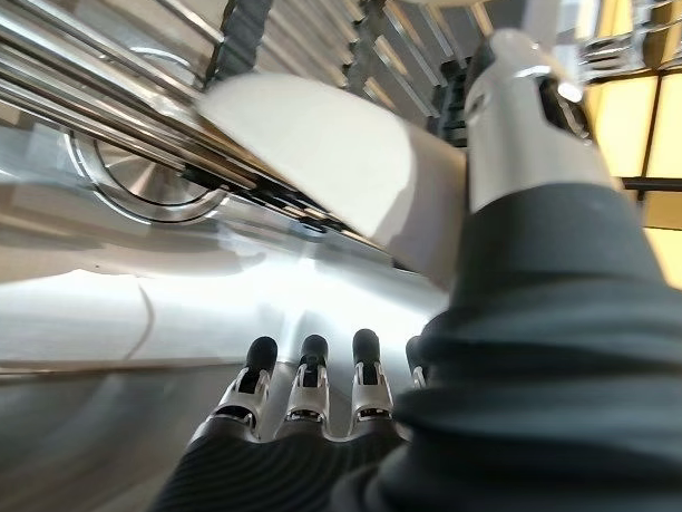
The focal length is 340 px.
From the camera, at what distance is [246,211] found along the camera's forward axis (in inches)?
14.49

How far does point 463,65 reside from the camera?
31.2 cm

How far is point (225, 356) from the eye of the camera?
1.215 ft

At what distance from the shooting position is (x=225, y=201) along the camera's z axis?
1.146ft

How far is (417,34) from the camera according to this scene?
300 mm

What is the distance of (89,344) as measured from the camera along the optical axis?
0.284m

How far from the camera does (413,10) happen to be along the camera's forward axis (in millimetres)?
293

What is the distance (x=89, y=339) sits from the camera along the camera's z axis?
284 millimetres
